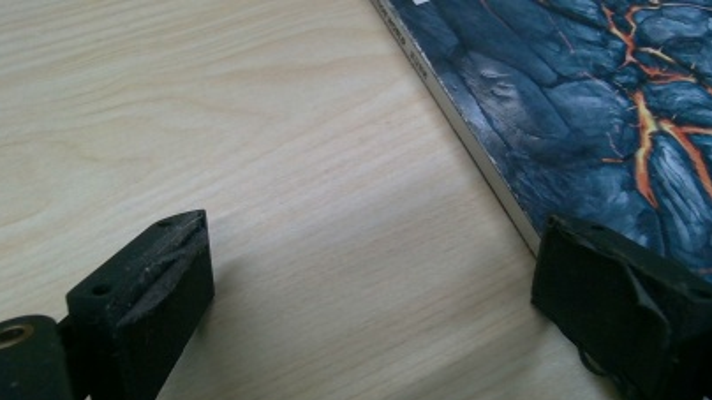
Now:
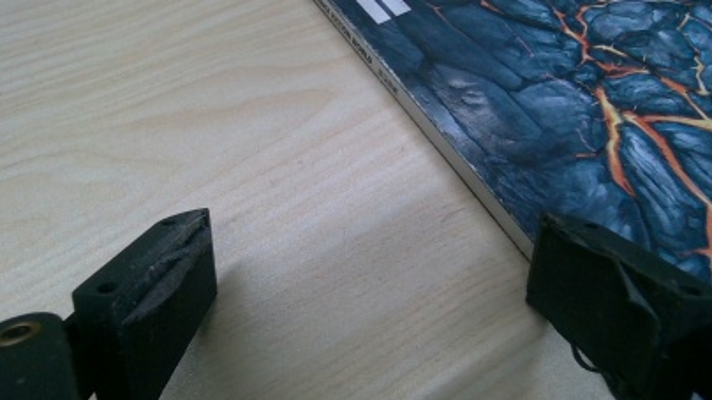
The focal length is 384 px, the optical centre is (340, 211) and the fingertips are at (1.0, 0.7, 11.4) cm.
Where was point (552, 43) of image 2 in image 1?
[595, 40]
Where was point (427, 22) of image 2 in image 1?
[467, 6]
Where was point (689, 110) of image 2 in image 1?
out of view
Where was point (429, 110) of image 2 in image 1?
[456, 98]
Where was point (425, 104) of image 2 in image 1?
[453, 92]
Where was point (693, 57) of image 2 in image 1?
out of view
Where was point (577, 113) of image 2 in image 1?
[610, 116]
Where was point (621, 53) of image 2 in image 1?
[668, 58]
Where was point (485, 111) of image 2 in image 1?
[514, 105]
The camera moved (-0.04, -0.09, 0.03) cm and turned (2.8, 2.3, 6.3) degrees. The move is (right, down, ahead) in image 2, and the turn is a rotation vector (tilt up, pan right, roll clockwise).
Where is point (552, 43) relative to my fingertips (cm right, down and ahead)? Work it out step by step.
Same point in image 1: (595, 40)
Lens distortion: small
Corrected for the turn = (595, 40) rotated by (-2.8, -2.3, -6.3) degrees = (550, 41)
Shift in x = 550 - 552 = -2 px, too small to triangulate
Depth by eye ≈ 13.5 cm
Right of the camera = (x - centre x) · depth / focal length = (552 - 340) · 13.5 / 384 = 7.5 cm
Down from the camera = (y - centre y) · depth / focal length = (43 - 211) · 13.5 / 384 = -5.9 cm
From the fingertips = (right, down, depth) - fingertips = (7.5, -5.9, 13.5) - (1.0, 0.7, 11.4) = (6.5, -6.6, 2.1) cm
Between the fingers? no
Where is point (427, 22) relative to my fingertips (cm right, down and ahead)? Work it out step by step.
Same point in image 1: (467, 6)
Lens distortion: small
Corrected for the turn = (467, 6) rotated by (-2.8, -2.3, -6.3) degrees = (426, 20)
Shift in y = 20 - 22 = -2 px, too small to triangulate
Depth by eye ≈ 14.2 cm
Right of the camera = (x - centre x) · depth / focal length = (427 - 340) · 14.2 / 384 = 3.2 cm
Down from the camera = (y - centre y) · depth / focal length = (22 - 211) · 14.2 / 384 = -7.0 cm
From the fingertips = (right, down, depth) - fingertips = (3.2, -7.0, 14.2) - (1.0, 0.7, 11.4) = (2.2, -7.7, 2.8) cm
Between the fingers? no
